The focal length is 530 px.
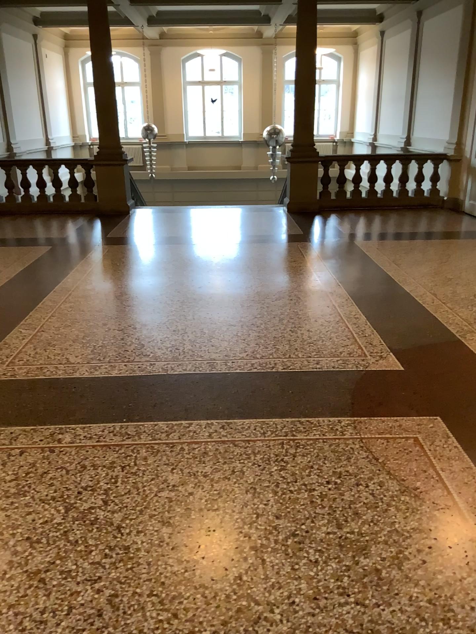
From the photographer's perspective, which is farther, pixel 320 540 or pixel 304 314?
pixel 304 314

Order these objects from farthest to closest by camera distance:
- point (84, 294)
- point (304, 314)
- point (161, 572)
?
point (84, 294)
point (304, 314)
point (161, 572)

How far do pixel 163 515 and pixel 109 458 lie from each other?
491 millimetres

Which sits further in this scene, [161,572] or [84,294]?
[84,294]

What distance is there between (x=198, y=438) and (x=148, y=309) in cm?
199

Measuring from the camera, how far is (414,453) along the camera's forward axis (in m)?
2.49

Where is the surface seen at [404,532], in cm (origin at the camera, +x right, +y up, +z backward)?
(64, -85, -201)

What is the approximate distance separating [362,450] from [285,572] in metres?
0.84

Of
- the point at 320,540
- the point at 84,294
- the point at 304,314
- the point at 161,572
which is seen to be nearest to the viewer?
the point at 161,572

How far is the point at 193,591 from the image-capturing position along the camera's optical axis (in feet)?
5.81

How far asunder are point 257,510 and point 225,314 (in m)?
2.30

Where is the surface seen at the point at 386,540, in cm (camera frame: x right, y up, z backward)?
(56, -86, -198)

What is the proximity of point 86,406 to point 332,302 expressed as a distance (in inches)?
93.9

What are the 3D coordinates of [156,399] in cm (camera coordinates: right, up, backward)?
(-46, -51, -300)

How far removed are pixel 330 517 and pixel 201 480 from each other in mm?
582

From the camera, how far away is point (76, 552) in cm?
194

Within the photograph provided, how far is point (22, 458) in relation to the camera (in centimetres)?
249

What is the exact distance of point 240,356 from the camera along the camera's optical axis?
3.55 meters

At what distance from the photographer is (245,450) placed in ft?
8.32

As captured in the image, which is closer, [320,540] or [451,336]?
[320,540]

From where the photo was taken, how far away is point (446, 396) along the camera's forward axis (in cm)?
299

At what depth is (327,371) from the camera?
10.9 ft

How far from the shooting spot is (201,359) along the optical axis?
11.5 ft
